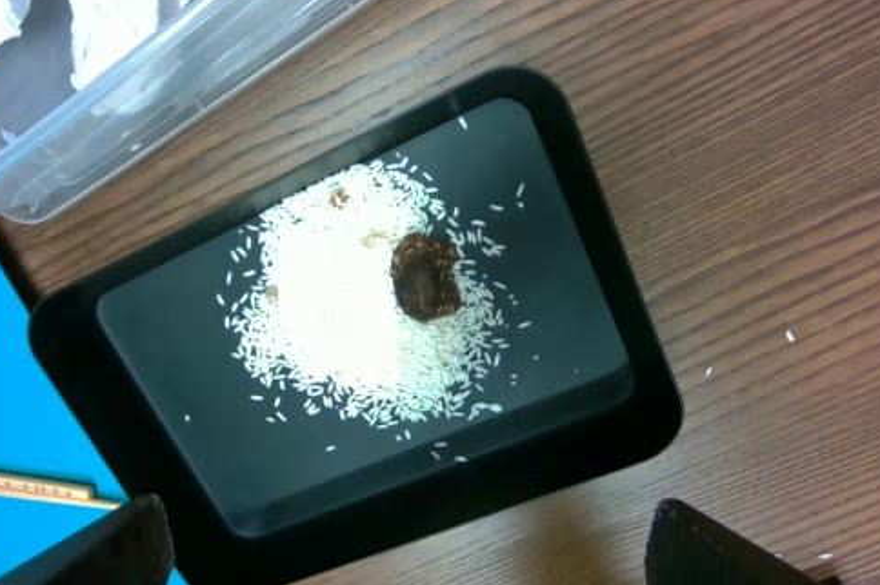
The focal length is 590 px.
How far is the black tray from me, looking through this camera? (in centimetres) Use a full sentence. The estimated depth of the black tray from the camera is 34.6 centimeters.
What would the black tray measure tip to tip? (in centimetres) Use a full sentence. The span of the black tray along its longest direction is 28.0 centimeters.
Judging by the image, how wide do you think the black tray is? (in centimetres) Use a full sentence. Edge to edge, the black tray spans 19.8 centimeters.
